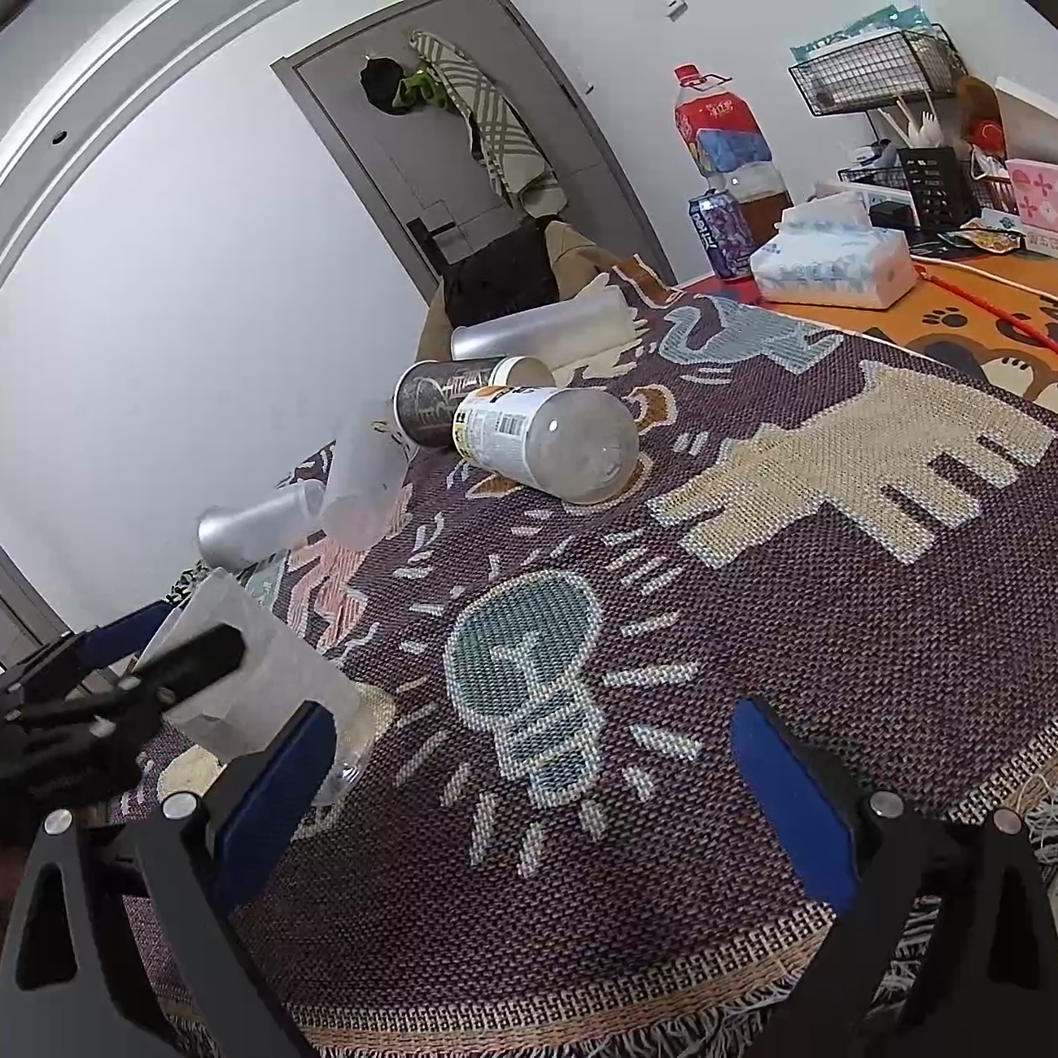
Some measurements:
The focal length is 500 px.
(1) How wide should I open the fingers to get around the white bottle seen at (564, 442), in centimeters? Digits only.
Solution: 5.7
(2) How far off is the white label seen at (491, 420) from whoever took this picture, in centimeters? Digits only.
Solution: 29.4
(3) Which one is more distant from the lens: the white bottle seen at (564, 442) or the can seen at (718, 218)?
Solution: can
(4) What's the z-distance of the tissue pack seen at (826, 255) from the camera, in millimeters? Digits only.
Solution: 308
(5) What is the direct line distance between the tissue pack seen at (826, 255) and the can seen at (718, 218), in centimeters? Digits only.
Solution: 20.2
